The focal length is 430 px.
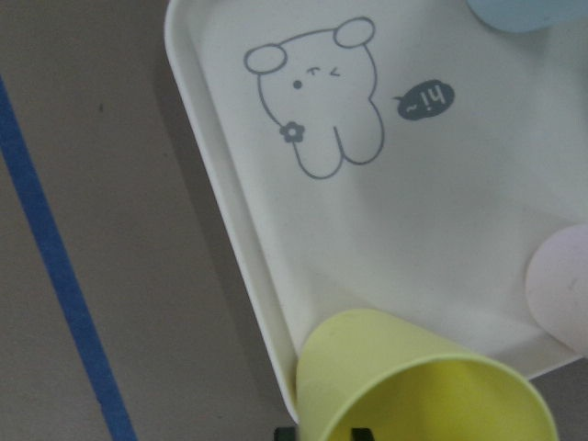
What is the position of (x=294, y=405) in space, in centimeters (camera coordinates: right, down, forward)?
(0.0, 8.0, 18.8)

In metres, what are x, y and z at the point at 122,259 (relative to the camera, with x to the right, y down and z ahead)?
(-0.073, 0.016, 0.182)

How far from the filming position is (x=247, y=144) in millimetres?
185

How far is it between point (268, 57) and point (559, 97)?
0.462 feet

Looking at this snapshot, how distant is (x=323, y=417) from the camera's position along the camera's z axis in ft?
0.414

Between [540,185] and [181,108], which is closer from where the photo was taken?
[181,108]

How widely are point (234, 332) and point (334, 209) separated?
71mm

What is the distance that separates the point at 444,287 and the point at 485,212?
0.041 meters

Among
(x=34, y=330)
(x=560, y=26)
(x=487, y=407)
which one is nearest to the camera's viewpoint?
(x=487, y=407)

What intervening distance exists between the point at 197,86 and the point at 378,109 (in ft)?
0.261

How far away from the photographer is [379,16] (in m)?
0.189

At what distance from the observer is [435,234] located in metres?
0.202

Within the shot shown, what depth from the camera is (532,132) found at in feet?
0.673

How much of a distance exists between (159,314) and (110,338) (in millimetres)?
23

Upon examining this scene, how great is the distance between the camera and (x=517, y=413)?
5.46 inches

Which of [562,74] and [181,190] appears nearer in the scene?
[181,190]

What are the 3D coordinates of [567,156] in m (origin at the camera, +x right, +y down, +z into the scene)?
(0.134, -0.033, 0.209)

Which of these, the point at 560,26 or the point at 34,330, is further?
the point at 560,26

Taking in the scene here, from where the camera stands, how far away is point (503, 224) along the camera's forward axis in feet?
0.679

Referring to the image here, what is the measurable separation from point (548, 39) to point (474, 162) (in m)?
0.068

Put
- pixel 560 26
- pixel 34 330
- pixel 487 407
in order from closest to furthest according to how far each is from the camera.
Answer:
pixel 487 407, pixel 34 330, pixel 560 26

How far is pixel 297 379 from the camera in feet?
0.595

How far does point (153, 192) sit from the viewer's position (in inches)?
7.16
